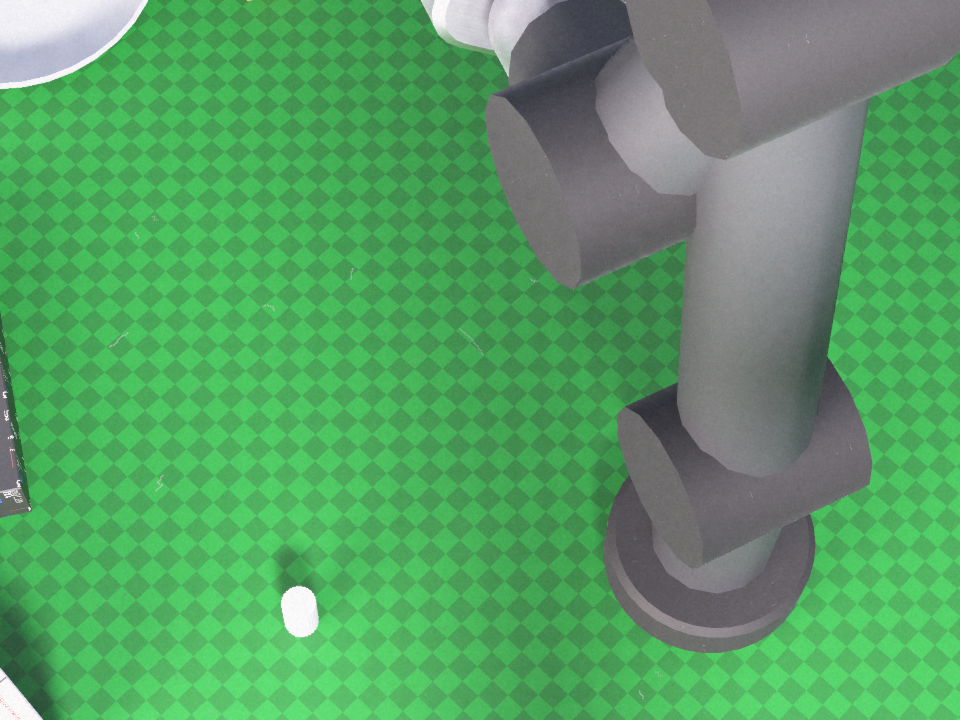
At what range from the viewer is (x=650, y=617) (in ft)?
3.64

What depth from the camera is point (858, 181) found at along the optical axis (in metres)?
1.26

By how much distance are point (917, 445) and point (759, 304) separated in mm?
361

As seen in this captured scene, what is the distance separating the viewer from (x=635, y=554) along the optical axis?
1118mm

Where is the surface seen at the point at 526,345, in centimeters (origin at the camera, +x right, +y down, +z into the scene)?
(2.6, -0.8, 120.7)

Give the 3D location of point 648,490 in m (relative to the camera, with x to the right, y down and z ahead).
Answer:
(0.081, 0.063, 1.026)

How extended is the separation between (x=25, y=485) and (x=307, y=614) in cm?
17.5

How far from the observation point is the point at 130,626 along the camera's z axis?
1132 millimetres

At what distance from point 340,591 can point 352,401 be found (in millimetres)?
112

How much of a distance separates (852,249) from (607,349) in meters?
0.16

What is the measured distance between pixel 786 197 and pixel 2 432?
515mm

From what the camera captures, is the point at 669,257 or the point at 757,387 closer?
the point at 757,387

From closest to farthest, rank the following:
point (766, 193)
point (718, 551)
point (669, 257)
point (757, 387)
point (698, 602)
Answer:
point (766, 193)
point (757, 387)
point (718, 551)
point (698, 602)
point (669, 257)

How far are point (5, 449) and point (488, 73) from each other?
0.37m

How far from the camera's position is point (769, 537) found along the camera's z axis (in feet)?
3.46

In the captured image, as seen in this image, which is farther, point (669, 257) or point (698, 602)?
point (669, 257)

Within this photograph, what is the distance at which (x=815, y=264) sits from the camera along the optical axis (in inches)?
33.11

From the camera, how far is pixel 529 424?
1.19 m

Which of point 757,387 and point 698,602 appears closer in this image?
point 757,387

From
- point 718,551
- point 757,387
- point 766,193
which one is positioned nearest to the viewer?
point 766,193

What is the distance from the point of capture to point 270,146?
125.8cm

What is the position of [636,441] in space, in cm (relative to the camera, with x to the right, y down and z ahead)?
(7.4, 3.9, 101.0)

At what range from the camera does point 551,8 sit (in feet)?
2.92
